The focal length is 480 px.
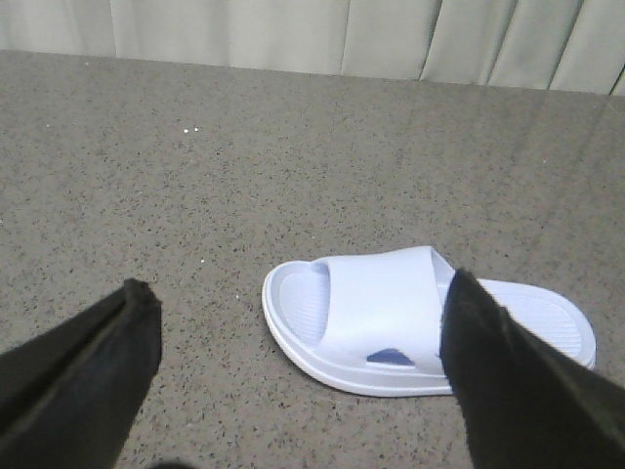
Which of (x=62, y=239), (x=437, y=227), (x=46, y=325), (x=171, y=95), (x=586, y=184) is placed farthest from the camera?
(x=171, y=95)

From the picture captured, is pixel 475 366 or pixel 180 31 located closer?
pixel 475 366

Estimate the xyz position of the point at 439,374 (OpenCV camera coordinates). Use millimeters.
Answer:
(82, 104, 310)

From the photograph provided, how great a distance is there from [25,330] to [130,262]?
0.086 m

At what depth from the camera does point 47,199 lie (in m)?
0.443

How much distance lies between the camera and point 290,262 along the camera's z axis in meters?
0.374

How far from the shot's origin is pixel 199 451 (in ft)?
0.930

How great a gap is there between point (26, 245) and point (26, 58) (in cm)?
39.0

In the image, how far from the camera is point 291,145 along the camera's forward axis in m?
0.547

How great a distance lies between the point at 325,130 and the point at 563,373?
1.701ft

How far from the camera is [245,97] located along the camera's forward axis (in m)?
0.628

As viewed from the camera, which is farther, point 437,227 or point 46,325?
point 437,227

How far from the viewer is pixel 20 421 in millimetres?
63

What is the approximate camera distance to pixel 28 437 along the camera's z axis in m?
0.064

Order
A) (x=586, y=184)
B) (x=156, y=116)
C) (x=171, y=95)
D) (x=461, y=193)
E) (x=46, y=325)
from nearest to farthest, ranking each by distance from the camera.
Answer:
1. (x=46, y=325)
2. (x=461, y=193)
3. (x=586, y=184)
4. (x=156, y=116)
5. (x=171, y=95)

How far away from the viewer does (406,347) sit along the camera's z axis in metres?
0.307

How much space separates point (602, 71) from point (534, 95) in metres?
0.104

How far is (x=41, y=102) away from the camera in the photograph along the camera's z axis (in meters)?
0.574

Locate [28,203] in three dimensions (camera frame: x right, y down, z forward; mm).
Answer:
(-258, -8, 437)

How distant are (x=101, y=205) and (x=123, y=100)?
0.205 meters

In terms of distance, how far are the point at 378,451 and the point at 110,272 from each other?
24.0cm

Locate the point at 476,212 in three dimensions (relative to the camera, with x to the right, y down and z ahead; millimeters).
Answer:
(162, 0, 478)

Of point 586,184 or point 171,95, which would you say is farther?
point 171,95
